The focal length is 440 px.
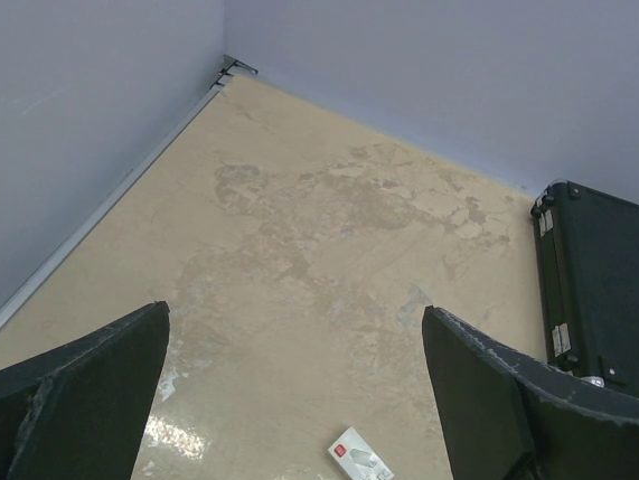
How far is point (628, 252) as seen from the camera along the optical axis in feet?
1.709

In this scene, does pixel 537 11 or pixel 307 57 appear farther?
pixel 307 57

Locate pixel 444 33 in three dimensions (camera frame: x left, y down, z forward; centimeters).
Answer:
(-15.8, -26.1, 55.0)

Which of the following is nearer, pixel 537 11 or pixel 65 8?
pixel 65 8

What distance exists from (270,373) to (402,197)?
0.971 ft

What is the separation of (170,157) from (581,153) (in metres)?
0.546

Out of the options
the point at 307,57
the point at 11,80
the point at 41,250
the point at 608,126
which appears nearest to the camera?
the point at 11,80

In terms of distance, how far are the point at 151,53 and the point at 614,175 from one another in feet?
2.053

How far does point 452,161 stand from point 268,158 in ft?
0.905

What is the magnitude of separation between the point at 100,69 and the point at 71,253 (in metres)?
0.188

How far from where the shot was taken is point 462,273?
52.8 centimetres

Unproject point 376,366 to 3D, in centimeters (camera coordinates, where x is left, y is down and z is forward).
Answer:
(-5.7, 12.7, 43.6)

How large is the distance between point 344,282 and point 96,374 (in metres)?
0.395

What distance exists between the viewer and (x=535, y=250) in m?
0.578

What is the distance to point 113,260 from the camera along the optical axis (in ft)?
1.448

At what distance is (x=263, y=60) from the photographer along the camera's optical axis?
670 millimetres

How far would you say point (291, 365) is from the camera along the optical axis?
1.371 feet

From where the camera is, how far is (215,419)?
375 mm

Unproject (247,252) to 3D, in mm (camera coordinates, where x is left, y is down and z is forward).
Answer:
(79, 14, 481)

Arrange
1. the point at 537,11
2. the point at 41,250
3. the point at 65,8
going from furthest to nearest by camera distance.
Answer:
the point at 537,11 > the point at 41,250 > the point at 65,8

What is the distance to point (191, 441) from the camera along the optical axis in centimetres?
36.1

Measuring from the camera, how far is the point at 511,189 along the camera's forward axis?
0.640 meters

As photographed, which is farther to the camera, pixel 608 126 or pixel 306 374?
pixel 608 126
